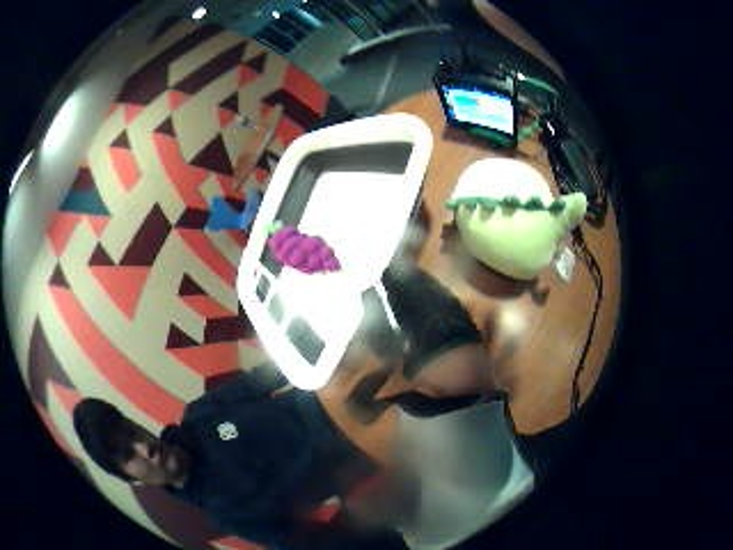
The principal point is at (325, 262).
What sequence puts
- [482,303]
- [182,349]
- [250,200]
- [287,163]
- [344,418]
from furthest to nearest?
[250,200] > [182,349] > [287,163] > [344,418] > [482,303]

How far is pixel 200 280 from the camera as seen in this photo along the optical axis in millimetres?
1526

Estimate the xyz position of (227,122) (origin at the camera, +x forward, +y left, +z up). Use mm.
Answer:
(1874, 1383, 1999)

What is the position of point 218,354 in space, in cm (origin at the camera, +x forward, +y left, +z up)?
(115.4, 83.2, -71.4)

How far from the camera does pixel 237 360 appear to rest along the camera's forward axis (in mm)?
1215

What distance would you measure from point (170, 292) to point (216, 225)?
2.612 feet

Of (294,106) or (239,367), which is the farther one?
(294,106)

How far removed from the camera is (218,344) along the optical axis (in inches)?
47.90

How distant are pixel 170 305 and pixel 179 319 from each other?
0.149 meters

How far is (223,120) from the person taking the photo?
1.822 m

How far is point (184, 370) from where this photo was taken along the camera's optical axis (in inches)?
34.17

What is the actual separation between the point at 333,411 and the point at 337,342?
0.235m

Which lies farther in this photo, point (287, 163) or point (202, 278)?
point (202, 278)

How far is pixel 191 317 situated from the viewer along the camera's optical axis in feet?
3.971

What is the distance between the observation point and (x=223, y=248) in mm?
2003

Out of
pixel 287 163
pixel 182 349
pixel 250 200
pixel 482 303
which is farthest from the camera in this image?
pixel 250 200

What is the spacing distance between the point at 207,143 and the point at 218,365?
2627 mm

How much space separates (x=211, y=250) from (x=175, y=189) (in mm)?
958

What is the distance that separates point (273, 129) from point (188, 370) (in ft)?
5.651

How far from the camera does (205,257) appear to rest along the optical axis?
5.652ft

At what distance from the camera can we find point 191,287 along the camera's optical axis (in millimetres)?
1404

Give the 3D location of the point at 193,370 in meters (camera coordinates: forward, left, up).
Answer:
(0.917, 0.912, -0.745)

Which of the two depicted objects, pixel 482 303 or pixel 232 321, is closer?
pixel 482 303
